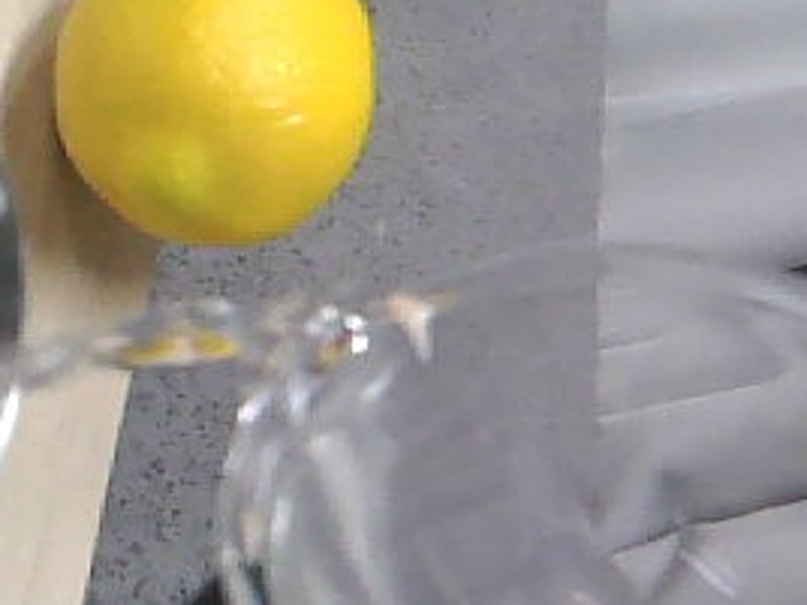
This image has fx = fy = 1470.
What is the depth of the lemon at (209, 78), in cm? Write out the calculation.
Actual span ≈ 6.4 cm
Opposite edges: (55, 78), (371, 78)
Span in the image = 371 − 55 = 316 px
Depth = focal length × actual span / span in the image = 1470 × 6.4 / 316 = 29.8 cm
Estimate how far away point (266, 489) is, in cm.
9.5
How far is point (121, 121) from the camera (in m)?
0.289
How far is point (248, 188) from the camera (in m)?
0.297
